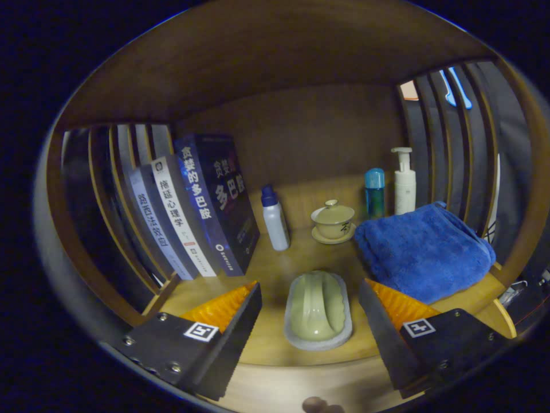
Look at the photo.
Q1. Of the two, the spot at pixel <439, 211> and the soap dish located at <318, 312>, which is closest to the camera? Answer in a sentence.
A1. Of the spot at pixel <439, 211> and the soap dish located at <318, 312>, nearest the camera position is the soap dish located at <318, 312>.

Q2. Say the depth of the spot at pixel <296, 89>. Use a full sentence.
A2. The distance from the camera to the spot at pixel <296, 89> comes out to 0.329 m.

Q3. Kindly provide the distance between the spot at pixel <281, 286> and the soap dish located at <318, 312>. Answer in a sentence.
A3. The distance of the spot at pixel <281, 286> from the soap dish located at <318, 312> is about 0.122 m.

Q4. I'd like to know which is nearer the camera: the spot at pixel <184, 244> or the spot at pixel <347, 273>. Answer in a sentence.
A4. Comparing how far the spot at pixel <184, 244> and the spot at pixel <347, 273> are from the camera, the nearer is the spot at pixel <347, 273>.

Q5. Distance of the spot at pixel <242, 209> from the lens? Answer in a sentence.
A5. The scene depth at the spot at pixel <242, 209> is 0.372 m.

